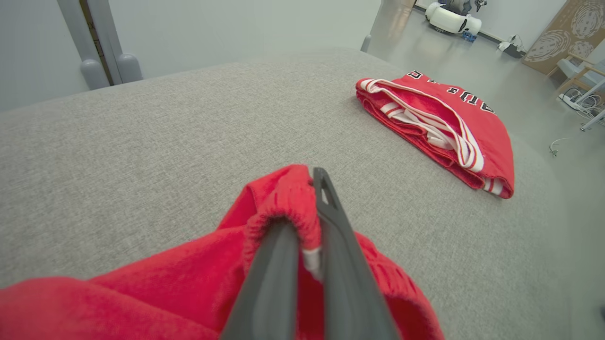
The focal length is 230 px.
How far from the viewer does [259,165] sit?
18.7 cm

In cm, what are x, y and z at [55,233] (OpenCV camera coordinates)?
(-13.6, 4.0, 11.9)

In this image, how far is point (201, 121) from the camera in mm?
211

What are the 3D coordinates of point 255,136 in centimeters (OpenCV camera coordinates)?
(-4.2, -2.4, 21.0)

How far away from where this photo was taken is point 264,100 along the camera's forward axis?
0.257 metres

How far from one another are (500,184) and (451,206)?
0.077 m

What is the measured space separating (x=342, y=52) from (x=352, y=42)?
0.711 m

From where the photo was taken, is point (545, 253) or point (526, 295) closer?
point (526, 295)

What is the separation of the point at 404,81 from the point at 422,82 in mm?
26

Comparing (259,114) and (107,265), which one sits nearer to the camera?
(107,265)

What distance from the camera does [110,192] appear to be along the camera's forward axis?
143mm

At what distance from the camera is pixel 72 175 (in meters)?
0.146

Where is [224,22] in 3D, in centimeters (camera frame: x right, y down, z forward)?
(-21.3, -38.3, 61.9)

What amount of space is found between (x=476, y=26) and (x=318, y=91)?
3.598m

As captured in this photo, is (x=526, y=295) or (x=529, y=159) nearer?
(x=526, y=295)

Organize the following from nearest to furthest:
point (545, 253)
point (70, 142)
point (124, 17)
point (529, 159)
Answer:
point (70, 142) → point (545, 253) → point (529, 159) → point (124, 17)

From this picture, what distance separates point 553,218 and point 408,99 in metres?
0.220

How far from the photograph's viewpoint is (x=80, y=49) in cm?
44.6

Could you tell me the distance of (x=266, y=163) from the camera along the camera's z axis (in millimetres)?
189

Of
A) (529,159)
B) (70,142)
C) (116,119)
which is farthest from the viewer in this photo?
(529,159)

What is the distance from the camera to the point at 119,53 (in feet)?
1.634

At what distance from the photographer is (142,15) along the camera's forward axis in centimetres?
48.4

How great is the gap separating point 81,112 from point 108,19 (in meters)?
0.413
